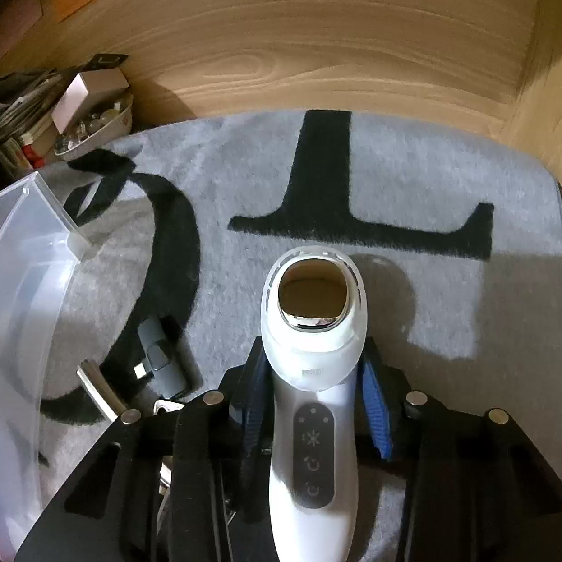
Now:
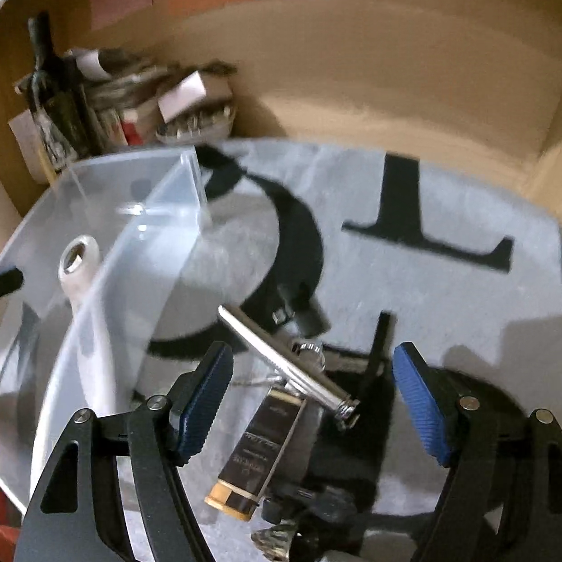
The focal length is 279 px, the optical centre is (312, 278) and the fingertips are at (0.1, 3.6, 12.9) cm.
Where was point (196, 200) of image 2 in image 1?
[62, 226]
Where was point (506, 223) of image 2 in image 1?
[480, 182]
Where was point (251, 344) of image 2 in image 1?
[105, 413]
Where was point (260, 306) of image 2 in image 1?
[124, 356]
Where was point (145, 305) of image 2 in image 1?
[31, 357]
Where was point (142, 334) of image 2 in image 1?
[30, 395]
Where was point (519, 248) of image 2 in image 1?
[502, 217]
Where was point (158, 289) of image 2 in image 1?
[42, 337]
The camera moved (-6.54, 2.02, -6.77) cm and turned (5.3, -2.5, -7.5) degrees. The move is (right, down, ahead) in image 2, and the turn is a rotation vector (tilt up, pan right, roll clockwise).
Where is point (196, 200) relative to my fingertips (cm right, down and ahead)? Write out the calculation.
In image 1: (62, 226)
Lens distortion: too large to triangulate
Estimated depth ≈ 20.8 cm
Right of the camera ≈ -9.4 cm
Down from the camera ≈ -6.3 cm
Offset = (right, down, depth) - fingertips = (-9.4, -6.3, 20.8) - (0.1, 3.6, 12.9) = (-9.5, -9.9, 7.9) cm
If I closed now, would that point be between the fingertips? no
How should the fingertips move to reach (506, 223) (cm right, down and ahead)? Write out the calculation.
In image 1: (480, 182)
Lens distortion: too large to triangulate
Estimated depth ≈ 24.1 cm
Right of the camera ≈ 20.8 cm
Down from the camera ≈ -5.9 cm
Offset = (right, down, depth) - fingertips = (20.8, -5.9, 24.1) - (0.1, 3.6, 12.9) = (20.7, -9.5, 11.2) cm
If I closed now, would that point be between the fingertips? no
